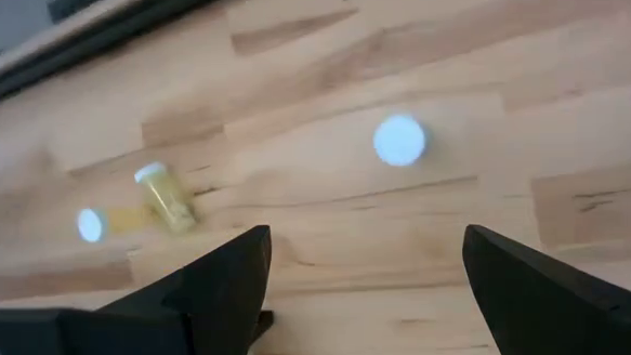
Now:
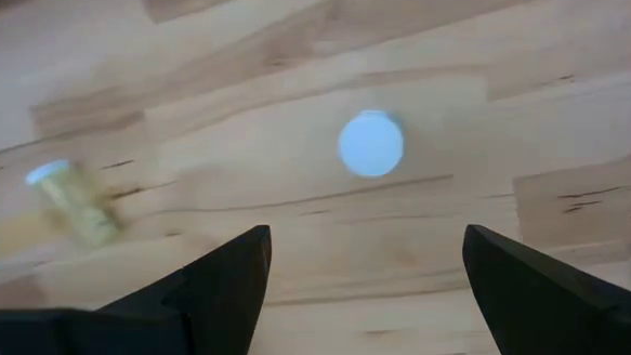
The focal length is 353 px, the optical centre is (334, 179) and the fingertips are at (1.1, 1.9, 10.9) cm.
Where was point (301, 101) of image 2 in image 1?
[348, 115]
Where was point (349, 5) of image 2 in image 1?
[389, 40]
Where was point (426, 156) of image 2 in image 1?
[452, 159]
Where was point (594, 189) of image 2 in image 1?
[608, 190]
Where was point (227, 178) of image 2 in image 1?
[285, 179]
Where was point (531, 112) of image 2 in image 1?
[543, 121]
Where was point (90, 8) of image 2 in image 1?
[191, 48]
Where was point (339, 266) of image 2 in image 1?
[376, 257]
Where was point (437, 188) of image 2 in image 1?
[463, 188]
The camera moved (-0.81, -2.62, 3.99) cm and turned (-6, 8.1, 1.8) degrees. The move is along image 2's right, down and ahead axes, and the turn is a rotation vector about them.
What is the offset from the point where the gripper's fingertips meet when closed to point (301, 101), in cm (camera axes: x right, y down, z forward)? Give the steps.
Same point in image 1: (348, 115)
Lens distortion: small
Corrected for the turn = (348, 115) rotated by (6, -8.1, -1.8) degrees = (295, 76)
Disparity in y = 76 - 101 = -25 px
Pixels from centre = 76 - 179 = -103 px
Depth = (focal length * move down - pixels from centre * move ahead) / disparity = (353 * (-2.62) - (-103) * 3.99) / (-25) = (-924.86 - (-410.97)) / (-25) = -513.89 / (-25) = 20.6 cm
Right of the camera = (x - centre x) * depth / focal length = (301 - 334) * 20.6 / 353 = -1.9 cm
Down from the camera = (y - centre y) * depth / focal length = (101 - 179) * 20.6 / 353 = -4.6 cm
Offset = (right, down, depth) - fingertips = (-1.9, -4.6, 20.6) - (1.1, 1.9, 10.9) = (-3.0, -6.5, 9.7) cm
Would closing now pinch that exact spot? no
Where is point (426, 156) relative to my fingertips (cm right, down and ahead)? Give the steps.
Same point in image 1: (452, 159)
Lens distortion: small
Corrected for the turn = (452, 159) rotated by (6, -8.1, -1.8) degrees = (398, 120)
Disparity in y = 120 - 156 = -36 px
Pixels from centre = 120 - 179 = -59 px
Depth = (focal length * move down - pixels from centre * move ahead) / disparity = (353 * (-2.62) - (-59) * 3.99) / (-36) = (-924.86 - (-235.41)) / (-36) = -689.45 / (-36) = 19.2 cm
Right of the camera = (x - centre x) * depth / focal length = (426 - 334) * 19.2 / 353 = 5.0 cm
Down from the camera = (y - centre y) * depth / focal length = (156 - 179) * 19.2 / 353 = -1.3 cm
Offset = (right, down, depth) - fingertips = (5.0, -1.3, 19.2) - (1.1, 1.9, 10.9) = (3.9, -3.2, 8.3) cm
Would closing now pinch that exact spot? no
